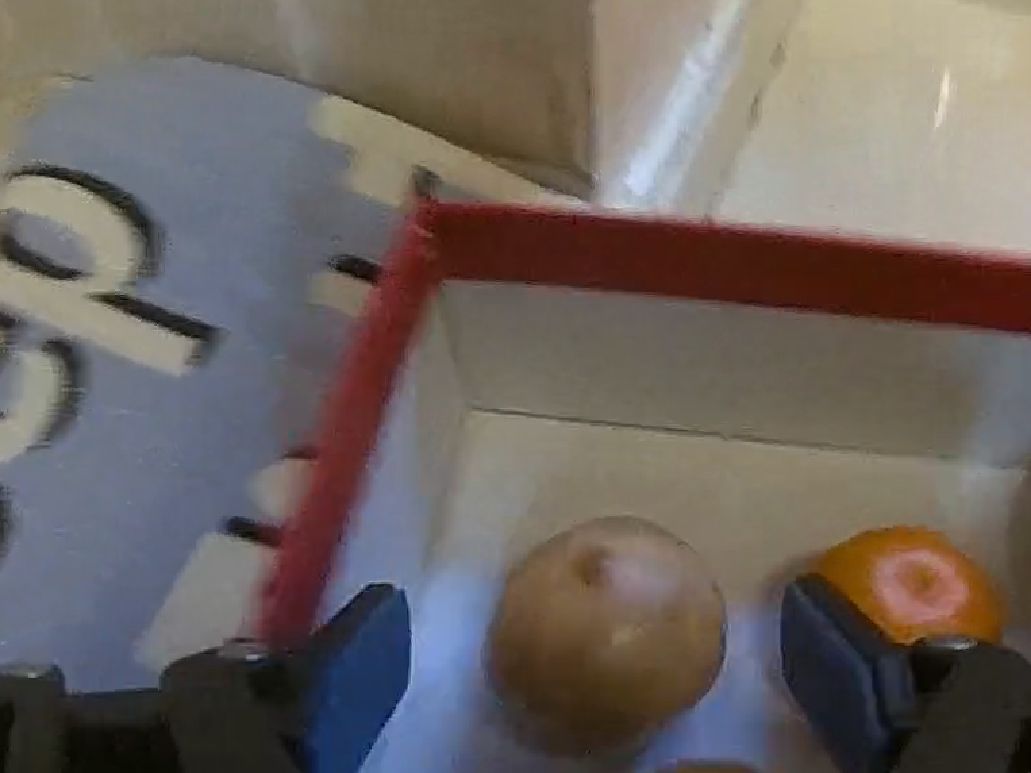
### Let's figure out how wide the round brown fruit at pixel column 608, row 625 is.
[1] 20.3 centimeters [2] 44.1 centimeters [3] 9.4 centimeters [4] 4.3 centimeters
[4]

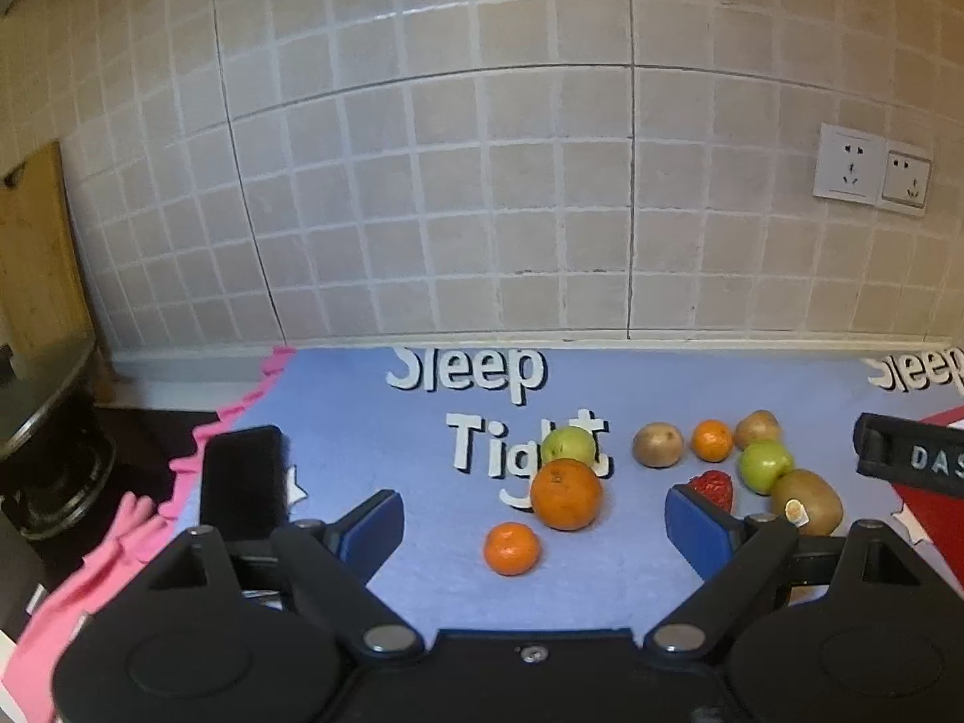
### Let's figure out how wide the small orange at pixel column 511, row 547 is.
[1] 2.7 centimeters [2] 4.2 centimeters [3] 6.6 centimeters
[2]

